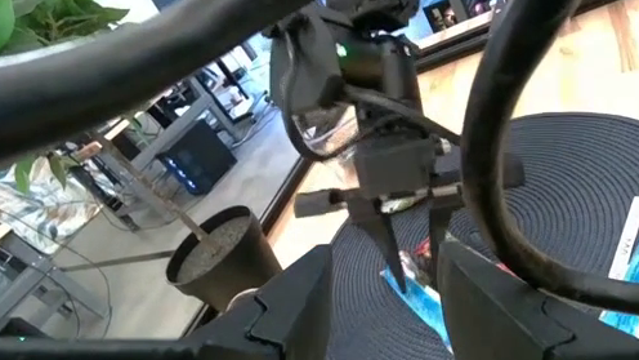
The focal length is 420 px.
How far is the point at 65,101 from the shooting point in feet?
0.15

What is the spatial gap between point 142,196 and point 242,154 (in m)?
0.92

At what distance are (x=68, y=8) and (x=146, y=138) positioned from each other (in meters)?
3.52

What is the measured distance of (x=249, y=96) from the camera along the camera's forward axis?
4.62 m

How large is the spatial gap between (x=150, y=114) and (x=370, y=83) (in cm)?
378.6

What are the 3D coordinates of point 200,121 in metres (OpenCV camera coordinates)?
(-0.999, -0.487, 3.614)

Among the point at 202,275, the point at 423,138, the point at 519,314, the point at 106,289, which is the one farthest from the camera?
the point at 106,289

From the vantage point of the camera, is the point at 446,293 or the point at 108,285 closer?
the point at 446,293

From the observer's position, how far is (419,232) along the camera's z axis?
43.9cm

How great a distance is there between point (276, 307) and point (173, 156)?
3566 millimetres

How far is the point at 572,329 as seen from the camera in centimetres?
5.9

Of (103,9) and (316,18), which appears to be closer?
(316,18)

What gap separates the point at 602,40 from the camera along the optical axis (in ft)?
1.74

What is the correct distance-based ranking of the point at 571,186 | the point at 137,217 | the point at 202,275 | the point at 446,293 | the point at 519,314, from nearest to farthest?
1. the point at 519,314
2. the point at 446,293
3. the point at 571,186
4. the point at 202,275
5. the point at 137,217

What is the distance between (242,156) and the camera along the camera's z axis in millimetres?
3844

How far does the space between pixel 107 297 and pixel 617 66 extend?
10.984 ft

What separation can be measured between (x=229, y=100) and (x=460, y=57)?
159.62 inches

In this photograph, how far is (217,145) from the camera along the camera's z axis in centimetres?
367.5

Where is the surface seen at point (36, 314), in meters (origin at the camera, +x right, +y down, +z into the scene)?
(-1.820, 0.867, 2.780)

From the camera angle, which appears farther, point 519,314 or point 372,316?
point 372,316

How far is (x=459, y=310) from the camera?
87 mm

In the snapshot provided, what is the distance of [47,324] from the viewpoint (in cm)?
280.3

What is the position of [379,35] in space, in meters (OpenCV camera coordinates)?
(0.048, -0.114, 0.329)
